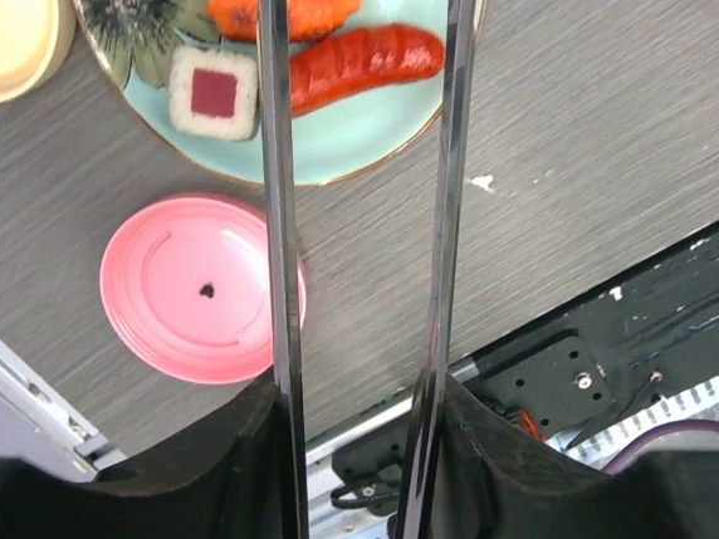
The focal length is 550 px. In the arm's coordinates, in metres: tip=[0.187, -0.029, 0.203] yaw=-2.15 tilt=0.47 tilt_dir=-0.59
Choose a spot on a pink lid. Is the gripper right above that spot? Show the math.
Pink lid: at (184, 264)
Going straight down, the gripper lands at: (360, 209)
Gap right in the image ≈ -0.108 m
Gap up in the image ≈ -0.034 m
Image right, in the arm's axes = (cos(yaw), sin(yaw)) = (cos(-2.15), sin(-2.15)) = (-0.547, -0.837)
Image up, in the arm's axes = (-sin(yaw), cos(yaw)) = (0.837, -0.547)
Move = gap right × image right + gap up × image up = -0.108 × (-0.547, -0.837) + (-0.034) × (0.837, -0.547) = (0.031, 0.109) m
New position = tip + move = (0.187, -0.029) + (0.031, 0.109) = (0.218, 0.080) m
Distance to move = √(0.031² + 0.109²) = 0.113 m
Lined up (within 0.02 m)? 0.113 ≥ 0.02, so no
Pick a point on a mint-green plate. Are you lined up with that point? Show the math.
Mint-green plate: at (357, 131)
Going straight down, the gripper lands at: (360, 209)
Gap right in the image ≈ -0.001 m
Gap up in the image ≈ 0.047 m
Image right, in the arm's axes = (cos(yaw), sin(yaw)) = (cos(-2.15), sin(-2.15)) = (-0.547, -0.837)
Image up, in the arm's axes = (-sin(yaw), cos(yaw)) = (0.837, -0.547)
Move = gap right × image right + gap up × image up = -0.001 × (-0.547, -0.837) + 0.047 × (0.837, -0.547) = (0.040, -0.025) m
New position = tip + move = (0.187, -0.029) + (0.040, -0.025) = (0.227, -0.054) m
Distance to move = √(0.040² + (-0.025)²) = 0.047 m
Lined up (within 0.02 m)? 0.047 ≥ 0.02, so no
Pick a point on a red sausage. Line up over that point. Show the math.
Red sausage: at (372, 57)
Going straight down, the gripper lands at: (360, 209)
Gap right in the image ≈ 0.006 m
Gap up in the image ≈ 0.082 m
Image right, in the arm's axes = (cos(yaw), sin(yaw)) = (cos(-2.15), sin(-2.15)) = (-0.547, -0.837)
Image up, in the arm's axes = (-sin(yaw), cos(yaw)) = (0.837, -0.547)
Move = gap right × image right + gap up × image up = 0.006 × (-0.547, -0.837) + 0.082 × (0.837, -0.547) = (0.065, -0.050) m
New position = tip + move = (0.187, -0.029) + (0.065, -0.050) = (0.252, -0.079) m
Distance to move = √(0.065² + (-0.050)²) = 0.082 m
Lined up already (within 0.02 m)? 0.082 ≥ 0.02, so no
